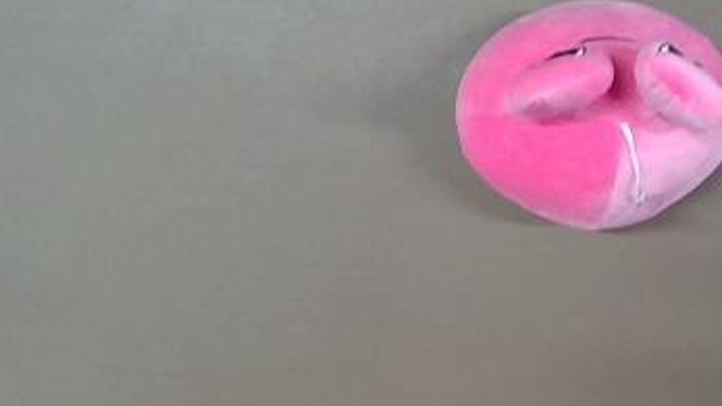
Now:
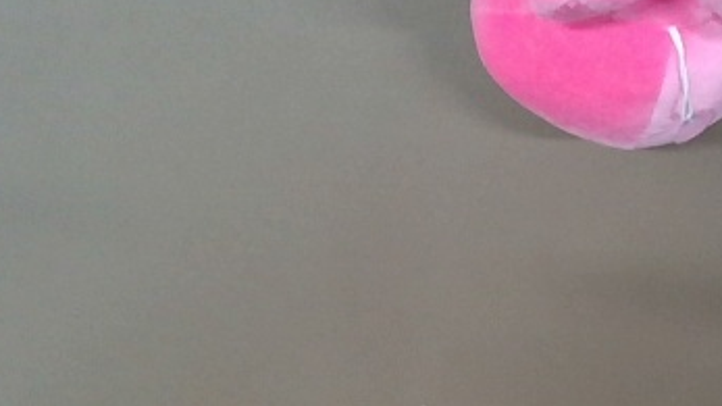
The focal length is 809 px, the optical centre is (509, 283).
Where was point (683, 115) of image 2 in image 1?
[637, 198]
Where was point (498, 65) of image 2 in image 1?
[478, 157]
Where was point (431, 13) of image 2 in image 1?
[421, 116]
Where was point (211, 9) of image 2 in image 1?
[229, 111]
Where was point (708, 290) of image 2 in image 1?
[669, 360]
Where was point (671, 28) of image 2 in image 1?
[622, 124]
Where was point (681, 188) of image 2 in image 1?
[641, 267]
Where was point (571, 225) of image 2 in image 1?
[544, 301]
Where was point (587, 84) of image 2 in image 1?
[554, 171]
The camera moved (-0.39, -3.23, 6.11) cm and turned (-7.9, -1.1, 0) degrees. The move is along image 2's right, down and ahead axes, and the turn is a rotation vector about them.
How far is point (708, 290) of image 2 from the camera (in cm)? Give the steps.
Same point in image 1: (669, 360)
Lens distortion: small
Corrected for the turn = (669, 360) rotated by (7.9, 1.1, 0) degrees = (685, 248)
Shift in y = 248 - 290 = -42 px
Pixels from centre = 248 - 283 = -35 px
Depth = (focal length * move down - pixels from centre * move ahead) / shift = (809 * (-3.23) - (-35) * 6.11) / (-42) = (-2613.07 - (-213.85)) / (-42) = -2399.22 / (-42) = 57.1 cm
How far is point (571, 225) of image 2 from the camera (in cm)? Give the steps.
Same point in image 1: (544, 301)
Lens distortion: small
Corrected for the turn = (544, 301) rotated by (7.9, 1.1, 0) degrees = (560, 189)
Shift in y = 189 - 225 = -36 px
Pixels from centre = 189 - 283 = -94 px
Depth = (focal length * move down - pixels from centre * move ahead) / shift = (809 * (-3.23) - (-94) * 6.11) / (-36) = (-2613.07 - (-574.34)) / (-36) = -2038.73 / (-36) = 56.6 cm
